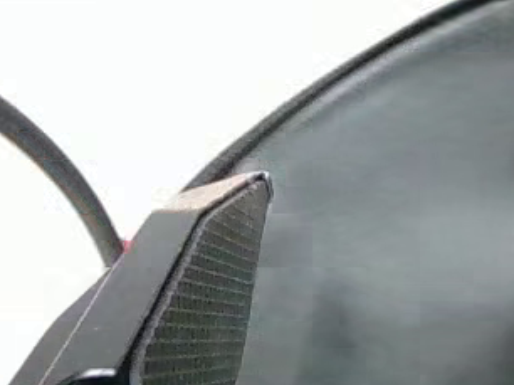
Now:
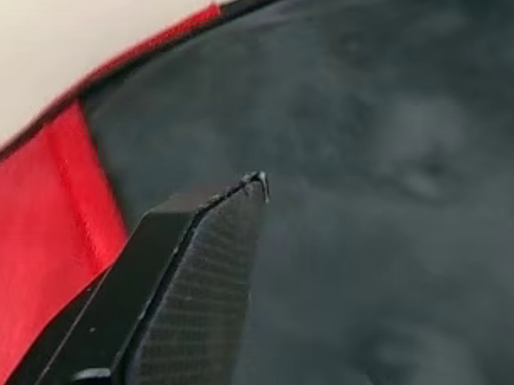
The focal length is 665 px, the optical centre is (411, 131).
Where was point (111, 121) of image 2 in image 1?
out of view
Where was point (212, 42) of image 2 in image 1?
hidden
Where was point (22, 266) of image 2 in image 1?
out of view
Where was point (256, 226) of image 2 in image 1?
on the gripper
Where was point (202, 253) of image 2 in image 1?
on the gripper
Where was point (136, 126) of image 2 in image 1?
out of view
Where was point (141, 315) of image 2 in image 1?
on the gripper
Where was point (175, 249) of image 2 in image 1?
on the gripper
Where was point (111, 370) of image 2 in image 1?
on the gripper
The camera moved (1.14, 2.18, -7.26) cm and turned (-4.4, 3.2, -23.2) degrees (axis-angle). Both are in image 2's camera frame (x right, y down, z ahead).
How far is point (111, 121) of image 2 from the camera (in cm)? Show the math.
Same point in image 1: out of view, so can't triangulate
Estimated depth: about 20.6 cm
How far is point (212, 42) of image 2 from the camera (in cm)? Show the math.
Same point in image 1: hidden, so can't triangulate
Estimated depth: about 22.4 cm
